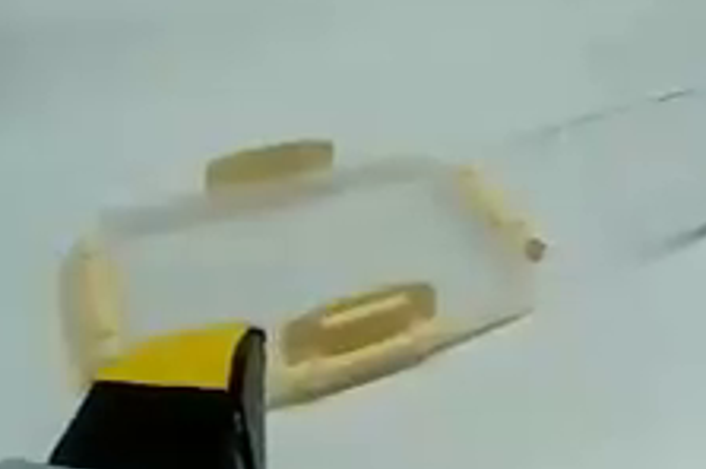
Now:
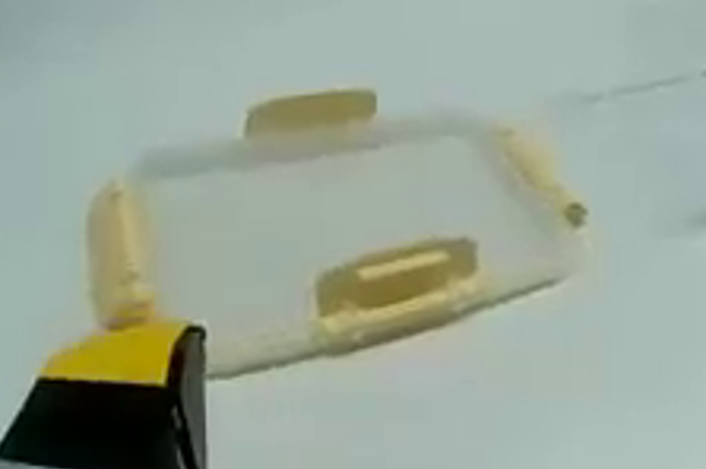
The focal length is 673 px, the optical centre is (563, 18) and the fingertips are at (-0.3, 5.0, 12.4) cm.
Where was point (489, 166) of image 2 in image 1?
[447, 207]
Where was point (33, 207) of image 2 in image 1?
[5, 269]
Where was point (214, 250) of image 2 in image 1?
[182, 304]
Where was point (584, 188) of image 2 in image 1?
[543, 222]
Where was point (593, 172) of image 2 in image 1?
[553, 206]
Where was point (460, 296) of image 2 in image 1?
[423, 337]
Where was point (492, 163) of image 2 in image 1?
[450, 204]
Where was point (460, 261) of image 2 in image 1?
[420, 304]
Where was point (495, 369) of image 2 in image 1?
[462, 407]
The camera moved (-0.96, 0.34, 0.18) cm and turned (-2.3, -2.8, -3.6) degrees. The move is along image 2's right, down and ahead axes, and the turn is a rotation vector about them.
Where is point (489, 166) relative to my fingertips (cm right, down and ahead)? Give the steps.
Match in image 1: (447, 207)
Lens distortion: too large to triangulate
Estimated depth ≈ 31.2 cm
Right of the camera ≈ -3.5 cm
Down from the camera ≈ 7.0 cm
Offset = (right, down, depth) − fingertips = (-3.5, 7.0, 31.2) − (-0.3, 5.0, 12.4) = (-3.2, 2.0, 18.8) cm
Between the fingers? no
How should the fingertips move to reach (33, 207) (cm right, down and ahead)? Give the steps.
Match in image 1: (5, 269)
Lens distortion: too large to triangulate
Estimated depth ≈ 20.2 cm
Right of the camera ≈ -21.6 cm
Down from the camera ≈ 7.7 cm
Offset = (right, down, depth) − fingertips = (-21.6, 7.7, 20.2) − (-0.3, 5.0, 12.4) = (-21.3, 2.7, 7.8) cm
Between the fingers? no
